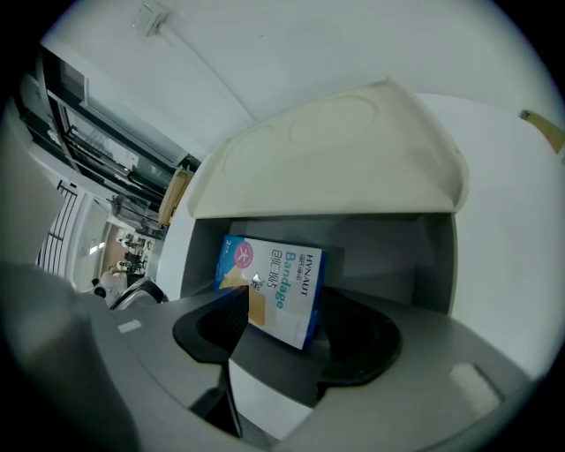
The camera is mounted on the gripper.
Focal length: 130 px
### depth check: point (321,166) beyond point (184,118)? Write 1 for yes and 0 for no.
0

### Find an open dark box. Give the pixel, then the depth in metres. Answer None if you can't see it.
(380,247), 0.095 m

